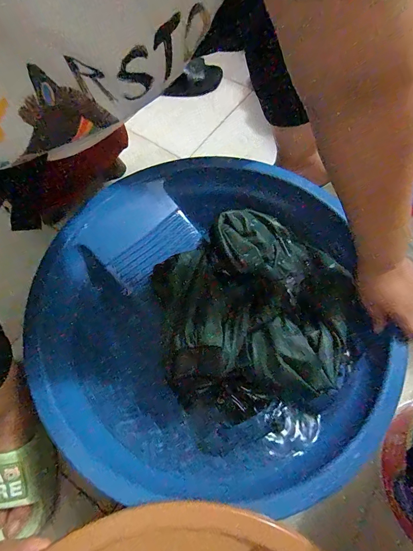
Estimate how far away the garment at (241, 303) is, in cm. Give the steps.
Edges: (242, 208), (242, 422)
Actual span ≈ 30.8 cm
Span in pixels = 422 - 208 = 214 px
Focal length ≈ 320 px
Depth = focal length · actual span / span in pixels = 320 · 30.8 / 214 = 46.1 cm
